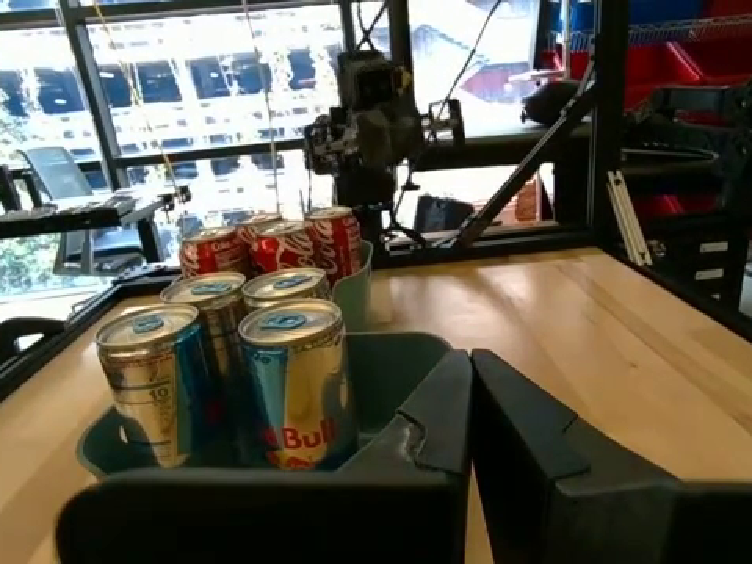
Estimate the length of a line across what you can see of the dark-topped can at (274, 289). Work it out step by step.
Real size ~ 5.0 cm
Edges: (245, 294), (327, 281)
Size in pixels = sqrt((327 - 245)**2 + (294 - 281)**2) = 83 px
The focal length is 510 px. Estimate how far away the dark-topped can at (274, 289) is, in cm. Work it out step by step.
Distance from the camera = focal length * real size / size in pixels = 510 * 5.0 / 83 = 30.7 cm
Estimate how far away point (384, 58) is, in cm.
57.3
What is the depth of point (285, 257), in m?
0.504
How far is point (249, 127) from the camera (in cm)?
341.9
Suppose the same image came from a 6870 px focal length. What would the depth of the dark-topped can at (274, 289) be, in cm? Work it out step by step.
Distance from the camera = focal length * real size / size in pixels = 6870 * 5.0 / 83 = 413.9 cm
